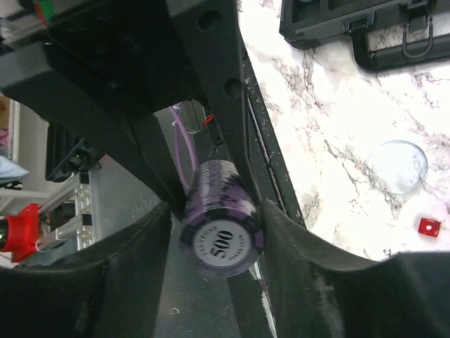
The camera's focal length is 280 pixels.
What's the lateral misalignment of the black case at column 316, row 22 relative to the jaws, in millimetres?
right 125 millimetres
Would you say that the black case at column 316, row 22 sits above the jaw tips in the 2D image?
yep
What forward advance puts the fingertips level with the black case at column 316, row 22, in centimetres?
29.8 centimetres
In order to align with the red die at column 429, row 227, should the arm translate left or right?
right
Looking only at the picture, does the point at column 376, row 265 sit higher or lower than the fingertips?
lower
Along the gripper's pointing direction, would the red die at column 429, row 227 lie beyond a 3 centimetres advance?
yep
